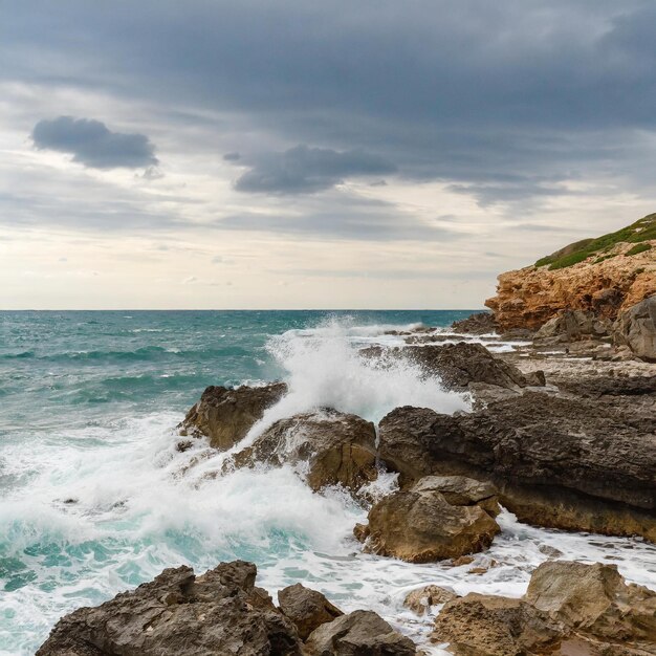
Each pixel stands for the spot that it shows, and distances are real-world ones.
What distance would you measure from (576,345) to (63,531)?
23715mm

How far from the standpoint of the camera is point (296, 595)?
6.39m

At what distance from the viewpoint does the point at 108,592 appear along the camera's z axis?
306 inches

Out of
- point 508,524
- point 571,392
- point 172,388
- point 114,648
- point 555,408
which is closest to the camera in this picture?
point 114,648

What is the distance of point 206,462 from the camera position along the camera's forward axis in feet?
42.9

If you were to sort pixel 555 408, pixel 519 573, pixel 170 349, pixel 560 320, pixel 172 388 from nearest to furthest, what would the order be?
pixel 519 573
pixel 555 408
pixel 172 388
pixel 560 320
pixel 170 349

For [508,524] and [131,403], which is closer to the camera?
[508,524]

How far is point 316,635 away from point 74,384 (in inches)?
1034

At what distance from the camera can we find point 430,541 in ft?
27.6

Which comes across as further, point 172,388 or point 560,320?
point 560,320

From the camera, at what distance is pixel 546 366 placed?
22031mm

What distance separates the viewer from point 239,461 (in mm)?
12344

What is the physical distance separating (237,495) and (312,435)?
5.88ft

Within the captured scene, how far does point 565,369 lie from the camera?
67.7ft

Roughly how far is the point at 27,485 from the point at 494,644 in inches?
427

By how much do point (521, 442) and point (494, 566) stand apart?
267 cm

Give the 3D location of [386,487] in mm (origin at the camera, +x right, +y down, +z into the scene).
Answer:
(1027, 2821, 11055)

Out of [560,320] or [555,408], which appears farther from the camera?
[560,320]

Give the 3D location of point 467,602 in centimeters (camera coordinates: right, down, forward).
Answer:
(141, 277, 633)

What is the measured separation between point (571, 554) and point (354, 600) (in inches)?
125

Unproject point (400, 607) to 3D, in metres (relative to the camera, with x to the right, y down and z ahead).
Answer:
(0.82, 3.13, 7.02)

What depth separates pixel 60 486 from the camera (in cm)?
1288

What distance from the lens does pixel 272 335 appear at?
217 feet
